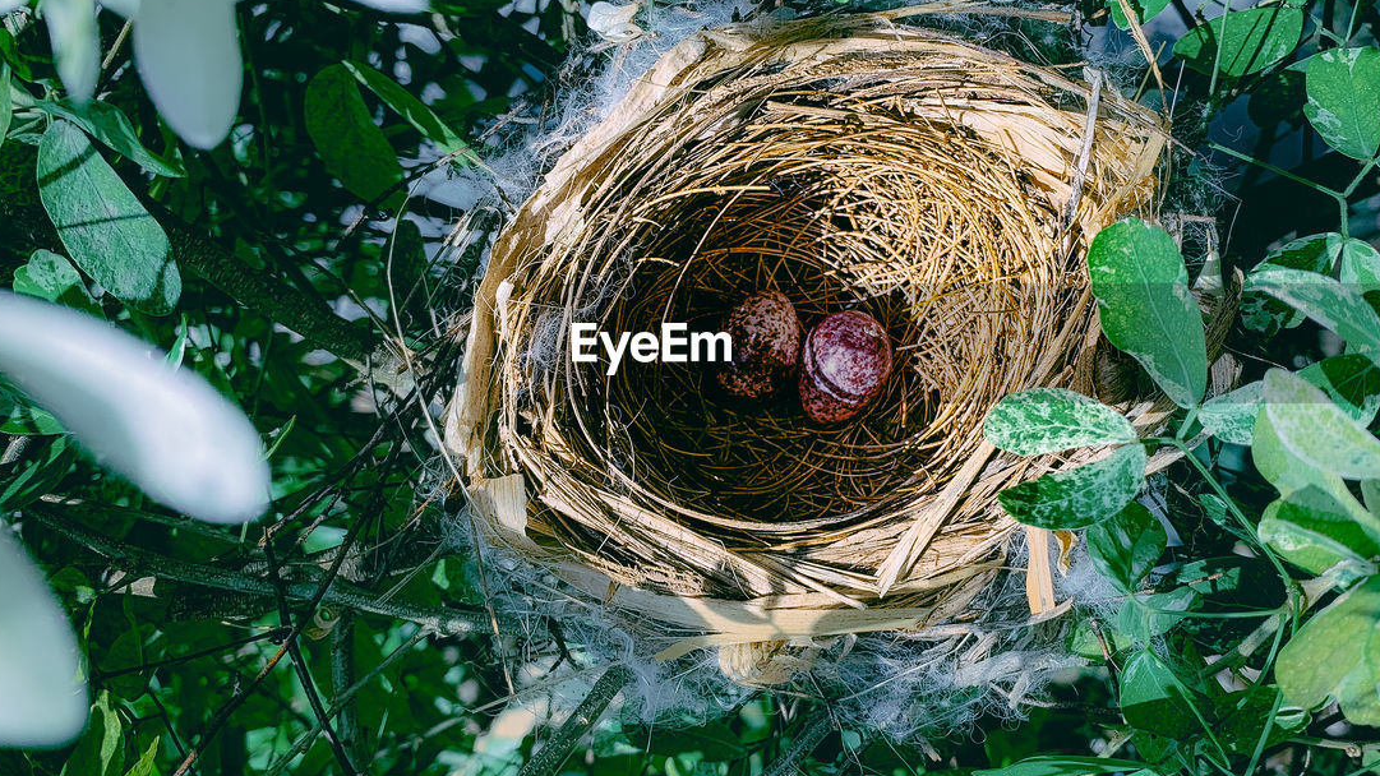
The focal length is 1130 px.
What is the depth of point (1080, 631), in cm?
31.5
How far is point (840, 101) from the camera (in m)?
0.33
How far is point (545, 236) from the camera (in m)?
0.30
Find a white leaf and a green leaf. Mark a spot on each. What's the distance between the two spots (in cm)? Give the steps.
White leaf: at (189, 26), depth ≈ 13.0 cm
Green leaf: at (105, 222), depth ≈ 22.8 cm
Difference across the image ≈ 6.9 cm
Depth difference = 22.8 − 13.0 = 9.8 cm
Straight-line distance = √(difference across the image² + depth difference²) = √(6.9² + 9.8²) = 12.0 cm
